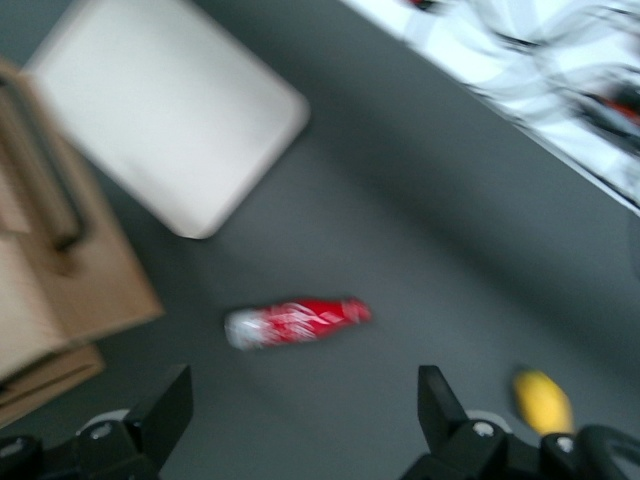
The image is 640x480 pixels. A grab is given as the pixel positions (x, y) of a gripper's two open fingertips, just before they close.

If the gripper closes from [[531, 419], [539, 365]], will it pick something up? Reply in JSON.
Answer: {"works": false, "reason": "finger_hits_object"}

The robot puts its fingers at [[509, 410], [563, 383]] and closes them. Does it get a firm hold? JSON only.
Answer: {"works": true}

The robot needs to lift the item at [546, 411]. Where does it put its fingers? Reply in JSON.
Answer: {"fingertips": [[512, 405], [560, 391]]}

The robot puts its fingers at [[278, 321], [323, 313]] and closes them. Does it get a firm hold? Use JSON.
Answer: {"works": false, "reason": "too_narrow"}

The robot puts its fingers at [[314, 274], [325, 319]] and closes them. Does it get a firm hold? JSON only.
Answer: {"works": false, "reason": "finger_hits_object"}

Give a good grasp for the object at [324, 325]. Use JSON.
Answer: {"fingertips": [[296, 294], [305, 340]]}

